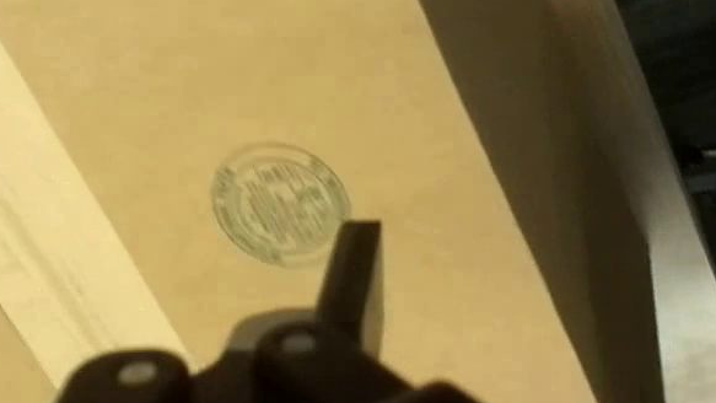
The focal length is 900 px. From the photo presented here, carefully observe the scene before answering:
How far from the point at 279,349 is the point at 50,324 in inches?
11.62

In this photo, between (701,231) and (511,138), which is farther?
(701,231)

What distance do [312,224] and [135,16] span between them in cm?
9.3

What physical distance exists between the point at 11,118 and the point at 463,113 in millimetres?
165

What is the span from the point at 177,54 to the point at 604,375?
206mm

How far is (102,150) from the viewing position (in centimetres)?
33.3

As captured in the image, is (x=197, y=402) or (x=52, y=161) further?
(x=52, y=161)

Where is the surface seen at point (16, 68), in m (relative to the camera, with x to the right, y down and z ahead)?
(-0.118, -0.047, 0.325)

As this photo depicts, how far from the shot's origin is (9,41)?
31.6 cm

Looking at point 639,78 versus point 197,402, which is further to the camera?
point 639,78

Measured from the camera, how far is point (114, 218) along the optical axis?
0.34 m

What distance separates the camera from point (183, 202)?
0.34 meters

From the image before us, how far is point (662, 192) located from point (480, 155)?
324mm

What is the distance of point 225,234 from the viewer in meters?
0.34

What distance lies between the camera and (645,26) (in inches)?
49.38

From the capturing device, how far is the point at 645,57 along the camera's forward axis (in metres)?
1.28

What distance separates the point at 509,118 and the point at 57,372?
0.710ft

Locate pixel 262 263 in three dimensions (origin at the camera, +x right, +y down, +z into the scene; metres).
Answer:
(-0.035, 0.023, 0.343)

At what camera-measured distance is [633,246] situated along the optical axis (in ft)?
1.77

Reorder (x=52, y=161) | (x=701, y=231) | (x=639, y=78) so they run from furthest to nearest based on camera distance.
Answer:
1. (x=701, y=231)
2. (x=639, y=78)
3. (x=52, y=161)

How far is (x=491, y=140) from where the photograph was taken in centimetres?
30.8

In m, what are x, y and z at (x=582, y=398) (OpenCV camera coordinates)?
(0.086, 0.075, 0.341)

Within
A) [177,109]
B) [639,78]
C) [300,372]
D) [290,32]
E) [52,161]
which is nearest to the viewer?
[300,372]
